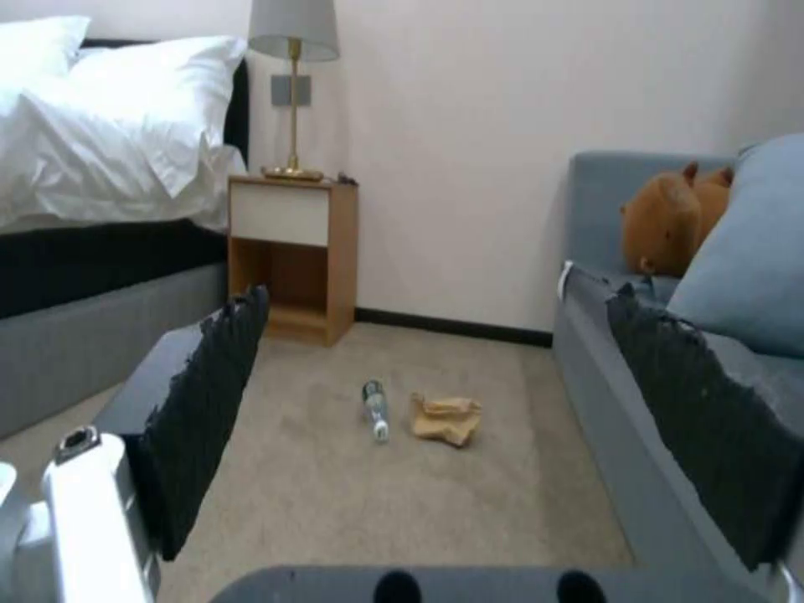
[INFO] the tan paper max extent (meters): 0.17
